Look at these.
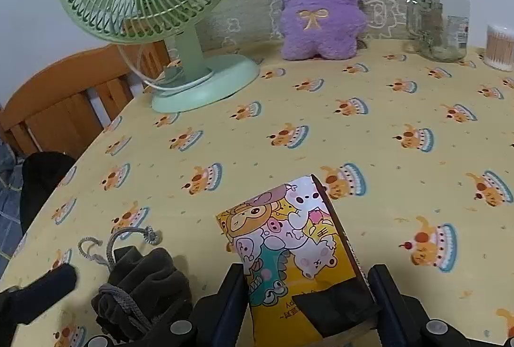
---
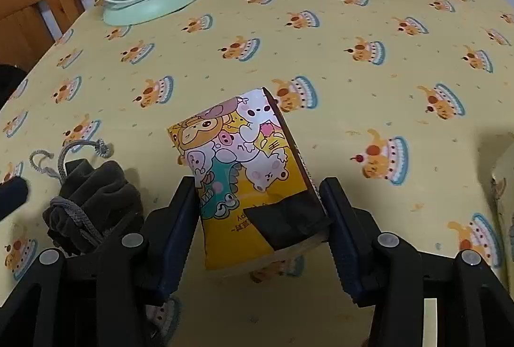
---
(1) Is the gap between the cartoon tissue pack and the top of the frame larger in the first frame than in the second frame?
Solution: yes
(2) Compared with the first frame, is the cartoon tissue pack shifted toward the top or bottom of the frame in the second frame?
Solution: top
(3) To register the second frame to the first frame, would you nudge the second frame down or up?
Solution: down
